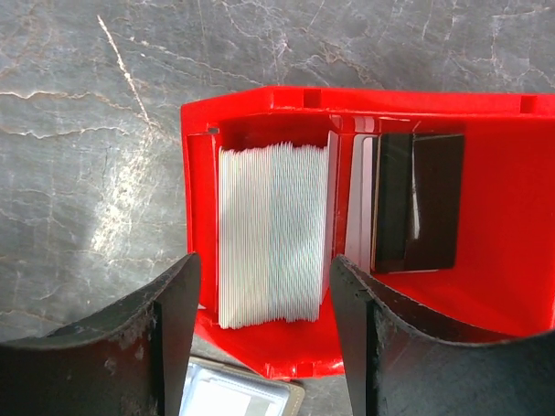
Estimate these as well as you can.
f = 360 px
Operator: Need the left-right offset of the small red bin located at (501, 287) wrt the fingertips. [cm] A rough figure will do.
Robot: 13 cm right
